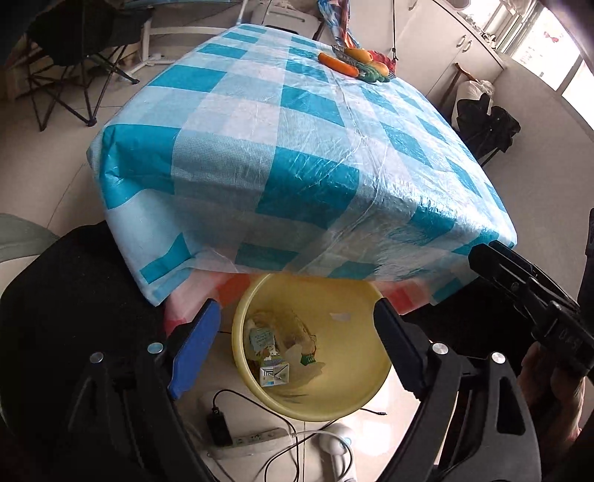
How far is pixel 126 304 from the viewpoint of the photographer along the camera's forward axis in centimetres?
14.3

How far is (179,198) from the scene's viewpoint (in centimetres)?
13.0

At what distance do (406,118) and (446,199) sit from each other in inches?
6.35

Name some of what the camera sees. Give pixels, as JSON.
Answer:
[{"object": "white power strip", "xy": [253, 441]}]

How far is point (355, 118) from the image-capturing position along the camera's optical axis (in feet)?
0.608

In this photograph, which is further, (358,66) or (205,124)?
(358,66)

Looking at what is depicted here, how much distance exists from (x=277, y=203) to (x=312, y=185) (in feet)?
0.079

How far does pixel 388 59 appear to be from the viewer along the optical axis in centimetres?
89.2

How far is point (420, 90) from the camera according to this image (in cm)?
107.0

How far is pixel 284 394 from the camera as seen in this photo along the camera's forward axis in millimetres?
314

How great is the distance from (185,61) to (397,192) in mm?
230

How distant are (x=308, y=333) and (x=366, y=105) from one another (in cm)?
42.0

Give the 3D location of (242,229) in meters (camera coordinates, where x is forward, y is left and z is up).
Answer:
(0.167, 0.039, 0.009)

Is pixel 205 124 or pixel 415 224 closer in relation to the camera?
pixel 205 124

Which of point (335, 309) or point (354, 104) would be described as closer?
point (354, 104)

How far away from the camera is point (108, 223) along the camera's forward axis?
0.378ft

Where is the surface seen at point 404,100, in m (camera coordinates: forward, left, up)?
(0.323, -0.198, 0.255)

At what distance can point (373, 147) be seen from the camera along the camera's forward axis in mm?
163
